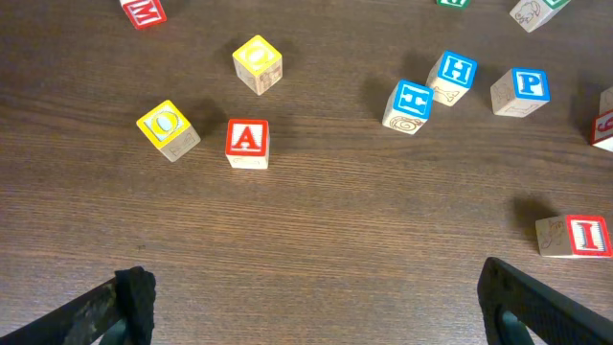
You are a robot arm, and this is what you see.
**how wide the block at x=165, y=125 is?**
0.041 m.

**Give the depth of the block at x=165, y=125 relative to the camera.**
0.235 m.

